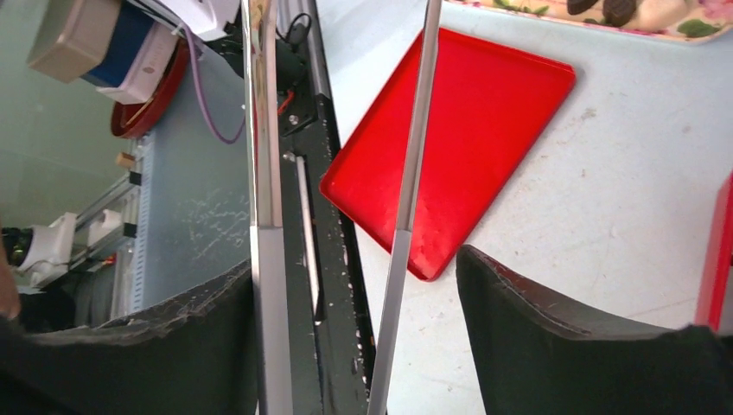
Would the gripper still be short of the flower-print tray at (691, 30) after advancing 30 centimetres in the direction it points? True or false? false
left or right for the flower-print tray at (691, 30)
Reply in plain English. For alignment with the flower-print tray at (691, 30), the direction of travel is right.
